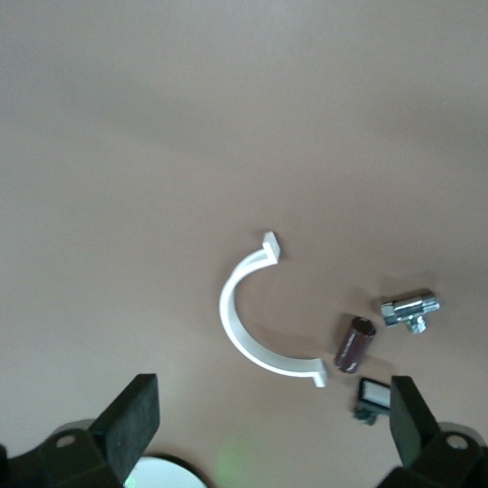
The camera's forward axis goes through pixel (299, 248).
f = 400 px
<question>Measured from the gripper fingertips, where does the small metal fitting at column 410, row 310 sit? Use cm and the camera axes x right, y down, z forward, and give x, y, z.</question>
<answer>(12.7, 0.3, 25.0)</answer>
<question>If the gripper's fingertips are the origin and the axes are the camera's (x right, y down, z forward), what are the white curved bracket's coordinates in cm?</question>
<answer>(0.0, 8.1, 31.2)</answer>
